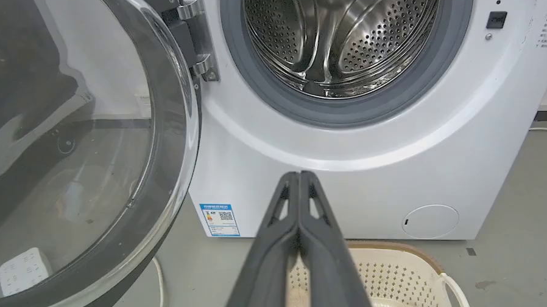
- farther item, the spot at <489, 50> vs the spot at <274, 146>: the spot at <274, 146>
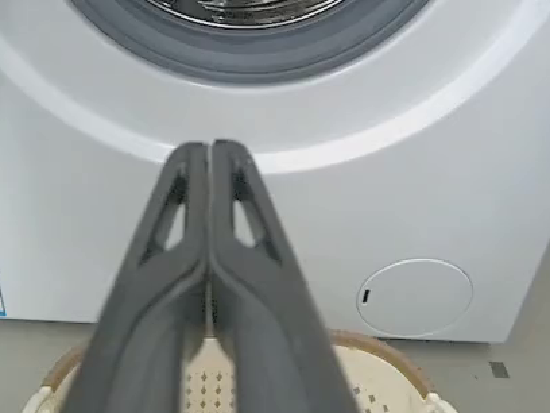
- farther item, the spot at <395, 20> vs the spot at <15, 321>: the spot at <15, 321>
